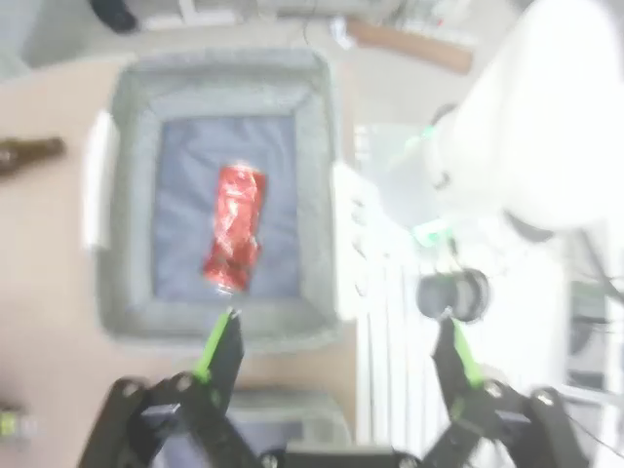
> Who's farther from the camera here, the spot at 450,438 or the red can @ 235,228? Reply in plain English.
I'd go with the red can @ 235,228.
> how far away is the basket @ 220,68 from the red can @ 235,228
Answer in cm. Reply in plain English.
About 16.8 centimeters apart.
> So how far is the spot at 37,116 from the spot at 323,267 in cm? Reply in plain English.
44.4 centimeters or so.
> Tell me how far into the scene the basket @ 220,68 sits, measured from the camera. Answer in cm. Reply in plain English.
33.0 centimeters or so.
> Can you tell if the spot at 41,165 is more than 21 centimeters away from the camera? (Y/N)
Y
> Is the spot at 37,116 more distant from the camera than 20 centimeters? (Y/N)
Y
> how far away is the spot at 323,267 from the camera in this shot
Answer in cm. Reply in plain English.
I'd say 34.7 centimeters.
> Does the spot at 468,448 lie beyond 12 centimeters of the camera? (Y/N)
N
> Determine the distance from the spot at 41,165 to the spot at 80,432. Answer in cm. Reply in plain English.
They're about 34.3 centimeters apart.
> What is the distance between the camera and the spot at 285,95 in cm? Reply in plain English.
About 38.1 centimeters.
